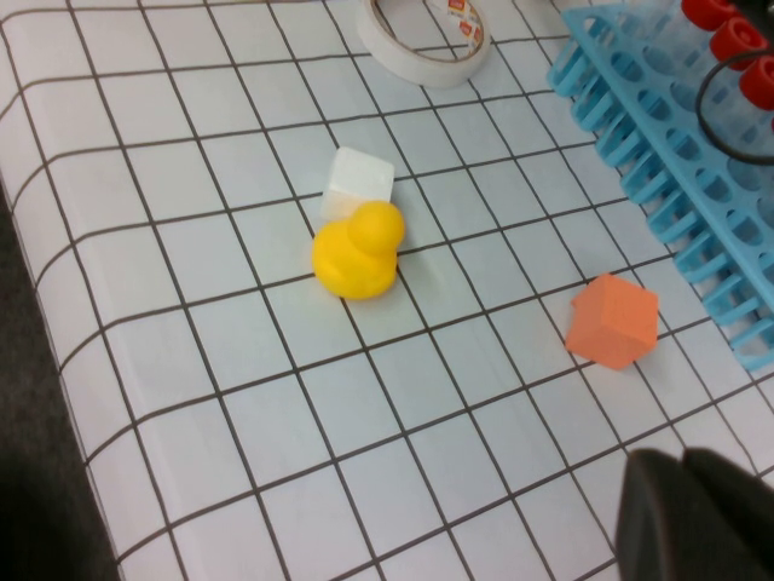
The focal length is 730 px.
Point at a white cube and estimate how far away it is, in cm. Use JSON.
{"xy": [359, 178], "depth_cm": 40.2}
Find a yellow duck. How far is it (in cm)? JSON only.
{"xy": [359, 253], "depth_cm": 38.1}
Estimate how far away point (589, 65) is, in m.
0.49
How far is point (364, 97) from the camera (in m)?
0.46
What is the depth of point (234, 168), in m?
0.41
